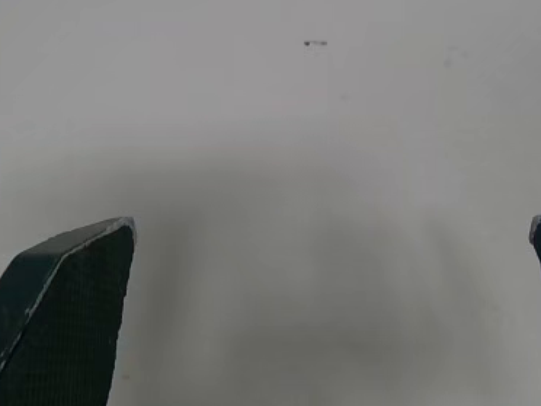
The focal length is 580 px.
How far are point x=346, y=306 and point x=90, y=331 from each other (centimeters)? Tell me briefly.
Measured in 3D, the distance from point x=346, y=306 to point x=90, y=331 is 8.8 centimeters.
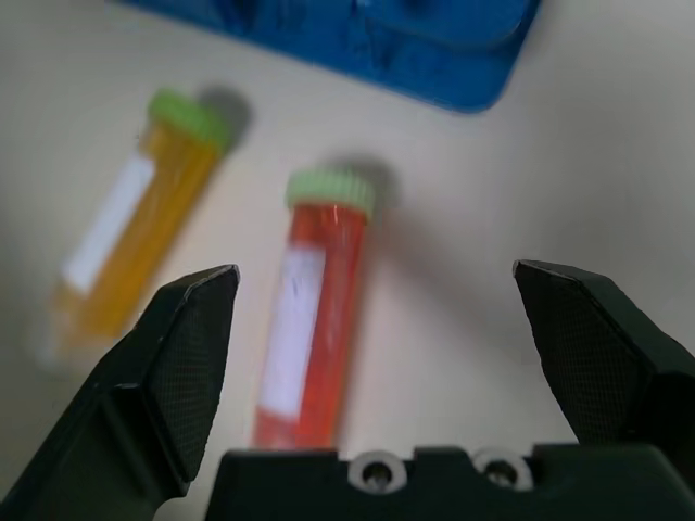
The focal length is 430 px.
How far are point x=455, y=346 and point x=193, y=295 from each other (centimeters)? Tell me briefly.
Measured in 3D, the distance from point x=455, y=346 to point x=193, y=295 is 11.5 centimeters.
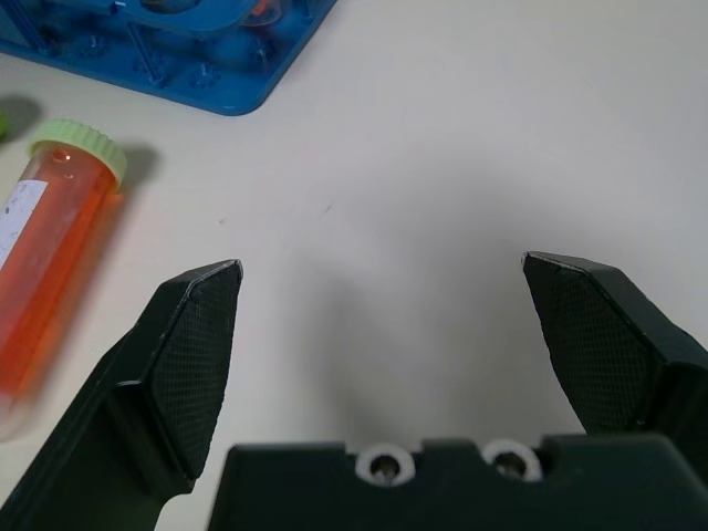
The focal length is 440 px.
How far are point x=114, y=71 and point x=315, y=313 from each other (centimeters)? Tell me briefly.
Measured in 3D, the distance from point x=114, y=71 to point x=315, y=313 is 16.9 centimeters.
